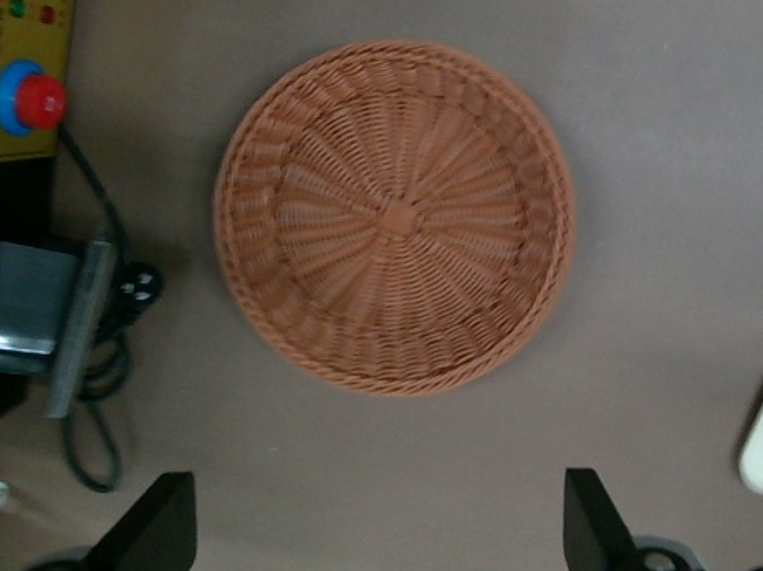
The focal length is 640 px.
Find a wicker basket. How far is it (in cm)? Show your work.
Location: (396, 202)
Opposite edges: (215, 218), (575, 218)
Apparent span = 575 - 215 = 360 px
Physical span ≈ 28.9 cm
Depth = focal length * physical span / apparent span = 640 * 28.9 / 360 = 51.4 cm
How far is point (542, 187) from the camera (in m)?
0.534
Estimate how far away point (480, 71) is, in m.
0.500
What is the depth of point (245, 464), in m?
0.605
